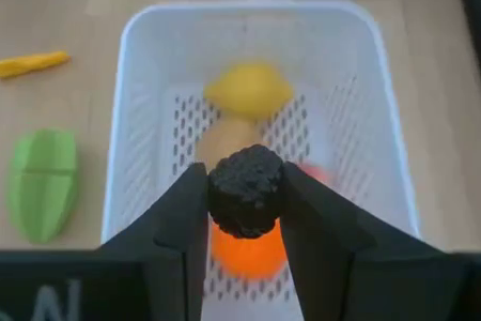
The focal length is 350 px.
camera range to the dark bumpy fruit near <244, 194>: 9.3 cm
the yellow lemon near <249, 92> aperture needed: 4.6 cm
